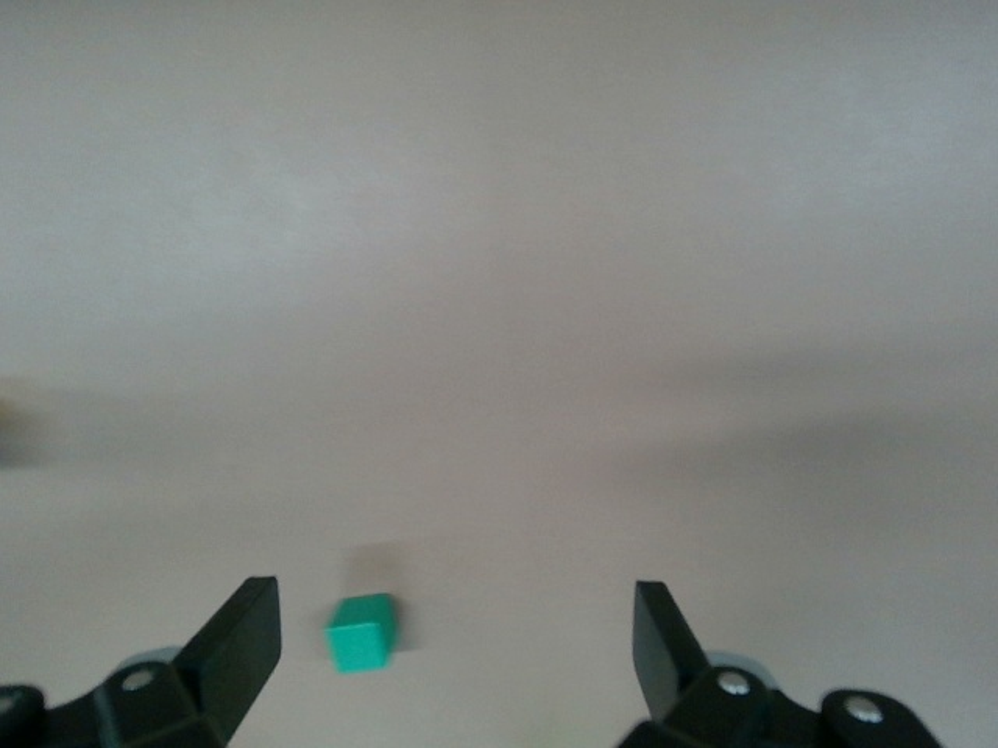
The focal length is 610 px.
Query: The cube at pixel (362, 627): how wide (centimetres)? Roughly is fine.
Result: Roughly 6 cm.
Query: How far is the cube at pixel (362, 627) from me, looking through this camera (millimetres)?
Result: Roughly 553 mm.
